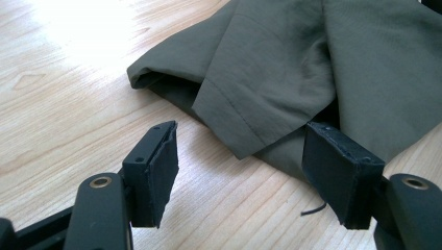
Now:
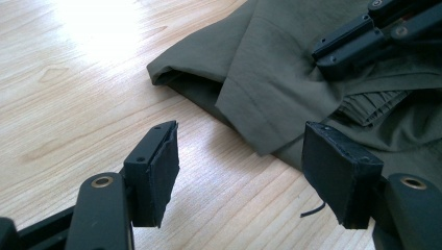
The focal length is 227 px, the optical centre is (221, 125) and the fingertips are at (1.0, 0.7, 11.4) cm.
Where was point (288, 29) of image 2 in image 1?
[271, 25]
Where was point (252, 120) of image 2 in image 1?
[230, 122]
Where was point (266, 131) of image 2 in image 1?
[245, 134]
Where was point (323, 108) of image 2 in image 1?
[306, 111]
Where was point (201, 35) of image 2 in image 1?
[183, 35]
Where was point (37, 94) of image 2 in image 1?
[10, 102]
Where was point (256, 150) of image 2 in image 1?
[235, 154]
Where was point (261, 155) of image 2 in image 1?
[240, 159]
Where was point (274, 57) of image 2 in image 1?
[254, 57]
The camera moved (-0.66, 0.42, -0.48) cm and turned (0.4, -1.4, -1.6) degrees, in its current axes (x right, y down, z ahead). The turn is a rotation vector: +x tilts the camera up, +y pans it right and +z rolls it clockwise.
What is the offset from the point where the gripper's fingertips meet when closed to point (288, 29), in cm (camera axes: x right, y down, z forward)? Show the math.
In image 1: (271, 25)
Lens distortion: small
Corrected for the turn = (271, 25) rotated by (-0.4, 1.4, 1.6) degrees = (279, 28)
Parallax in x = 279 - 288 = -9 px, too small to triangulate
Estimated depth ≈ 16.2 cm
Right of the camera = (x - centre x) * depth / focal length = (288 - 221) * 16.2 / 227 = 4.8 cm
Down from the camera = (y - centre y) * depth / focal length = (29 - 125) * 16.2 / 227 = -6.9 cm
Offset = (right, down, depth) - fingertips = (4.8, -6.9, 16.2) - (1.0, 0.7, 11.4) = (3.8, -7.6, 4.8) cm
Between the fingers? no
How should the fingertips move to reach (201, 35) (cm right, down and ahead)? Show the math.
In image 1: (183, 35)
Lens distortion: small
Corrected for the turn = (183, 35) rotated by (-0.4, 1.4, 1.6) degrees = (191, 36)
Parallax in x = 191 - 201 = -10 px
Pixels from centre = 191 - 221 = -30 px
Depth = (focal length * move right - pixels from centre * move ahead) / parallax = (227 * (-0.66) - (-30) * (-0.48)) / (-10) = (-149.82 - 14.4) / (-10) = -164.22 / (-10) = 16.4 cm
Right of the camera = (x - centre x) * depth / focal length = (201 - 221) * 16.4 / 227 = -1.4 cm
Down from the camera = (y - centre y) * depth / focal length = (35 - 125) * 16.4 / 227 = -6.5 cm
Offset = (right, down, depth) - fingertips = (-1.4, -6.5, 16.4) - (1.0, 0.7, 11.4) = (-2.4, -7.2, 5.0) cm
Between the fingers? no
